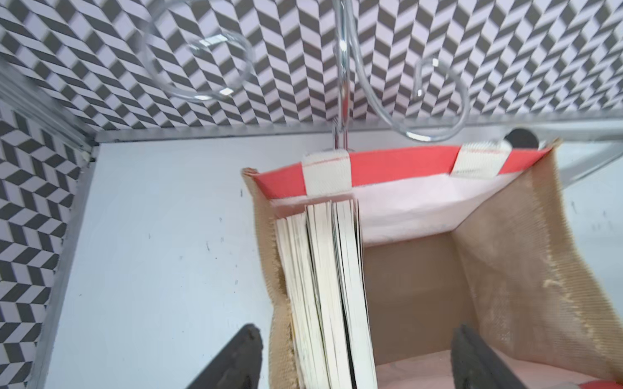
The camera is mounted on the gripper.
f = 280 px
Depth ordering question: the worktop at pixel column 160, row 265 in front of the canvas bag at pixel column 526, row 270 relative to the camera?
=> No.
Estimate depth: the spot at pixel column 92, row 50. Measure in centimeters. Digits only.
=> 42.9
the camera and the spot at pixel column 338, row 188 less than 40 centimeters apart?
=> Yes.
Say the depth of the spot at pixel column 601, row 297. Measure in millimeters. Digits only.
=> 176
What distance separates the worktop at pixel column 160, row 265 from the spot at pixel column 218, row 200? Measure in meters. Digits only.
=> 0.129
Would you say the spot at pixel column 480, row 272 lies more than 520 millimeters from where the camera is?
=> No.
